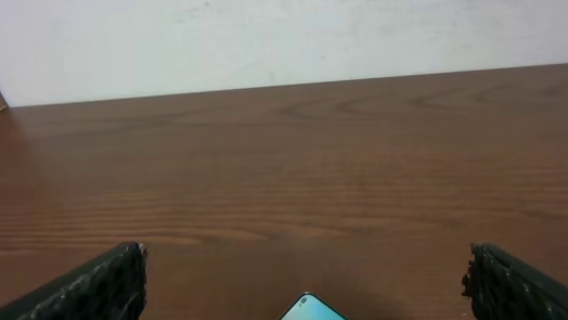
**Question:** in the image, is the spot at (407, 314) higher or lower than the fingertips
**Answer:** lower

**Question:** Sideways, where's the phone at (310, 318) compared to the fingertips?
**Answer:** right: 4 millimetres

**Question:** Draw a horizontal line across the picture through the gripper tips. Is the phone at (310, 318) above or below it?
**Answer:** below

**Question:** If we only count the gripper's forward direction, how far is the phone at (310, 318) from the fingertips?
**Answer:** 95 millimetres

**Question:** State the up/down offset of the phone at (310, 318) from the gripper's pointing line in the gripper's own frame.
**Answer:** down: 149 millimetres

